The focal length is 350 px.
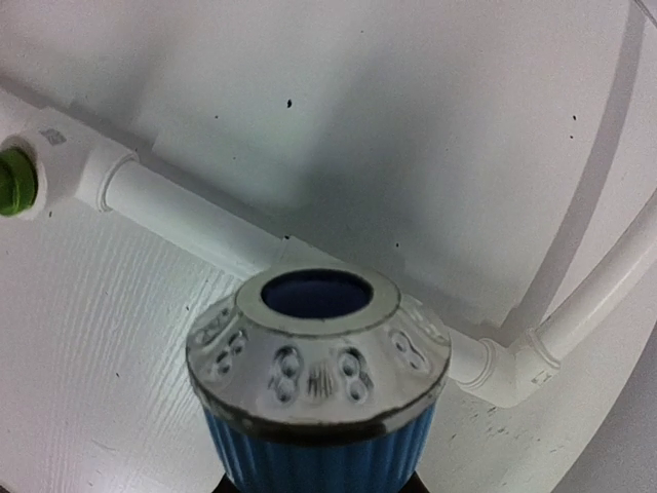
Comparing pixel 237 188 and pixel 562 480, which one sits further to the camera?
pixel 562 480

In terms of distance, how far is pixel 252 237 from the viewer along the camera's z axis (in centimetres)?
15.3

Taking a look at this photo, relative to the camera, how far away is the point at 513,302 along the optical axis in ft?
0.658

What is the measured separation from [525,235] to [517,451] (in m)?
0.175

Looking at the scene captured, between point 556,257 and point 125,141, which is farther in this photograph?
point 556,257

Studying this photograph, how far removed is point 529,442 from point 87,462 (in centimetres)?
33.7

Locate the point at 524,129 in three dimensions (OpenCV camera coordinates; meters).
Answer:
(0.127, -0.074, 0.187)

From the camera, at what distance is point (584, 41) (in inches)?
7.28

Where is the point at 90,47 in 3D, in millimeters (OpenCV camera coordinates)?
(-134, -117, 153)

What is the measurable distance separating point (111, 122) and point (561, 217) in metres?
0.280

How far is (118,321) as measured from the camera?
6.91 inches

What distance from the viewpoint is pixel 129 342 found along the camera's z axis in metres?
0.178

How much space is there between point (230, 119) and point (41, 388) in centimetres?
21.4

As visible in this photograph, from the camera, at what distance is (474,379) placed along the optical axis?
6.72 inches

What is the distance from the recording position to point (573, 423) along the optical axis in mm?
226

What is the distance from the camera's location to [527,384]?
0.168 m
